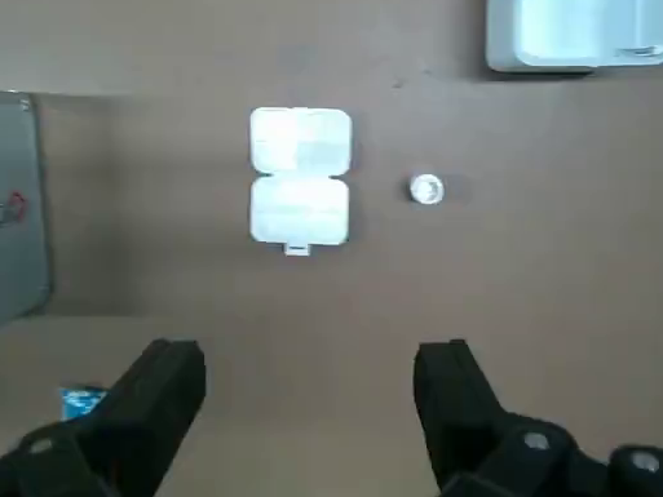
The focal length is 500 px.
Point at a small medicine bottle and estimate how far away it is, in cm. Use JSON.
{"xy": [425, 187], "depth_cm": 56.5}
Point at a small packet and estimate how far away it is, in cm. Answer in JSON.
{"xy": [80, 399], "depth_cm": 63.8}
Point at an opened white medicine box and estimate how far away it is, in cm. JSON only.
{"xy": [297, 178], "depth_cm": 57.3}
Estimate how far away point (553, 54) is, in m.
0.549
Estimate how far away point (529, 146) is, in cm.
57.3
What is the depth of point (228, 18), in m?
0.561
